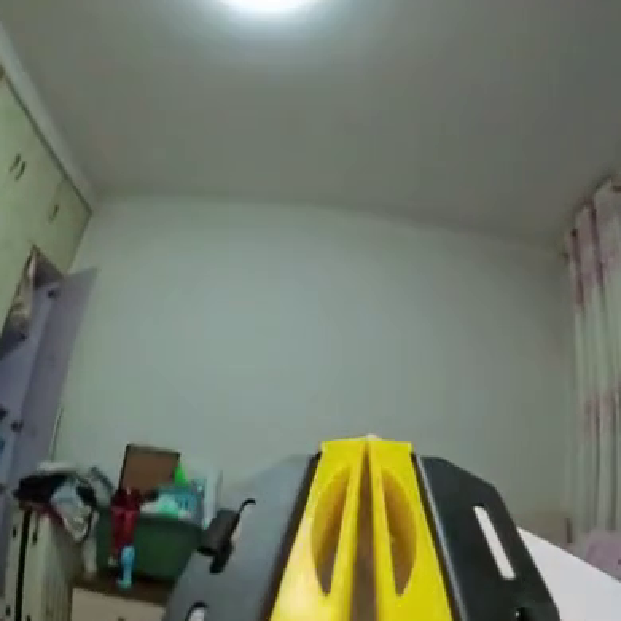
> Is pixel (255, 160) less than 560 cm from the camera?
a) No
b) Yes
b
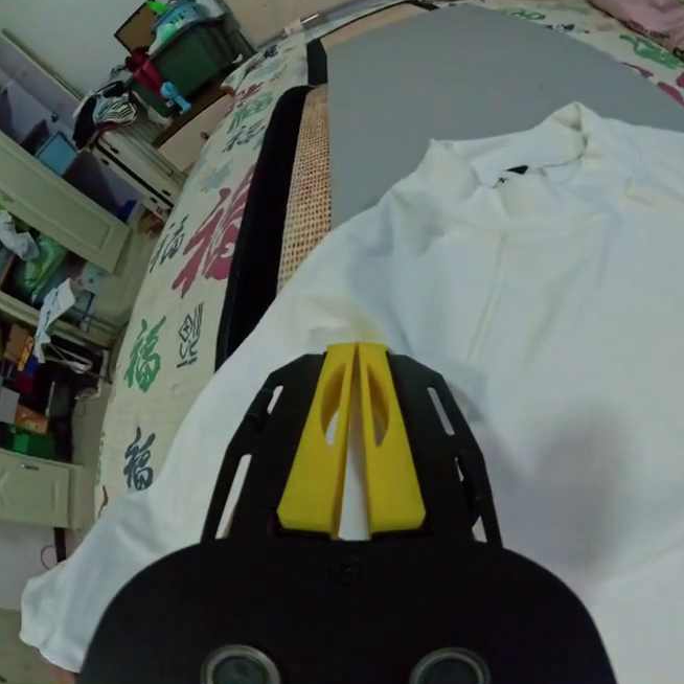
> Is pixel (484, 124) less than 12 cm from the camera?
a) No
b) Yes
a
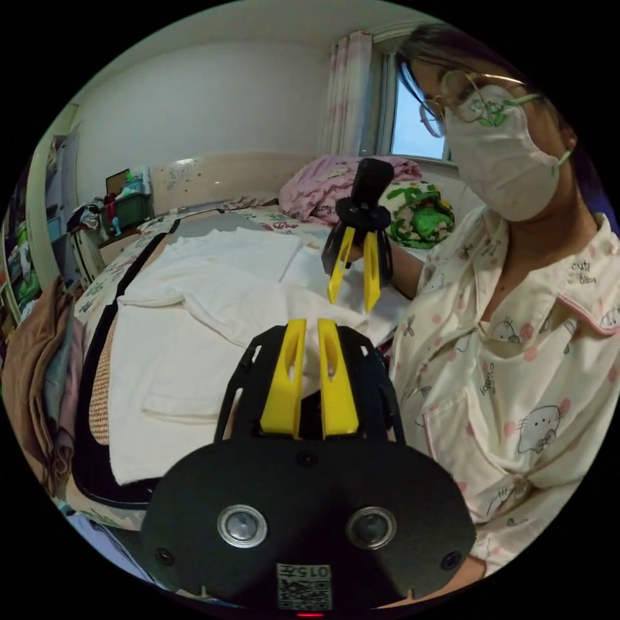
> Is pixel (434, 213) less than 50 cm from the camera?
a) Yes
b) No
b
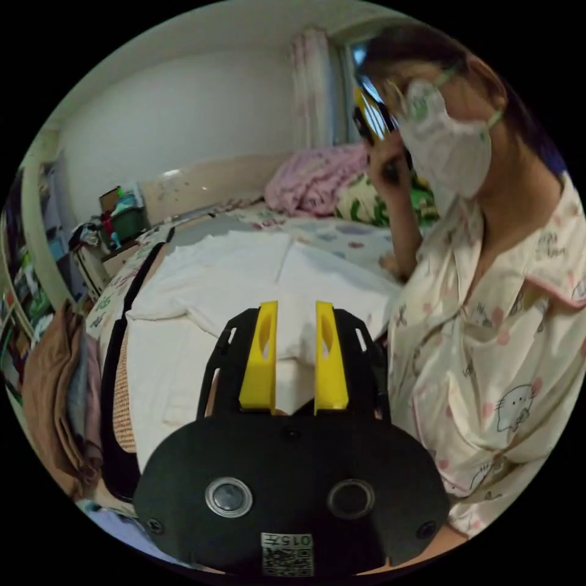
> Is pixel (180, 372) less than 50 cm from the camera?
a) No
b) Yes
b
